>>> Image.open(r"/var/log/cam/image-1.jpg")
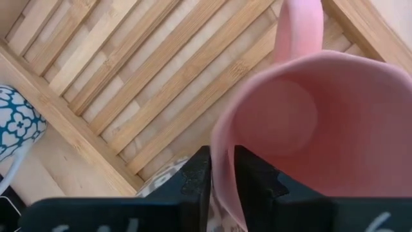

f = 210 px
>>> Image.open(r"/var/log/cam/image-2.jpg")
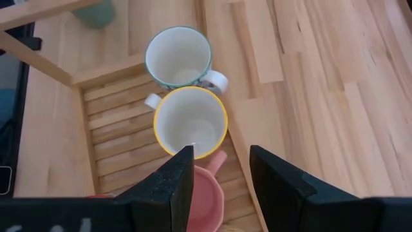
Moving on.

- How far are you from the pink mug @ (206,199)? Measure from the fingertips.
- 221 millimetres from the fingertips.
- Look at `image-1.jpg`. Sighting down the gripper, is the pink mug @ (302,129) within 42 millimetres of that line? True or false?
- false
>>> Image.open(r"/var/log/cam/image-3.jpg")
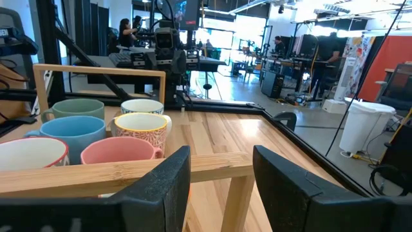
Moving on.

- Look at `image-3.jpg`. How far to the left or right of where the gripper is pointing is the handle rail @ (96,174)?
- My estimate is 78 millimetres to the left.
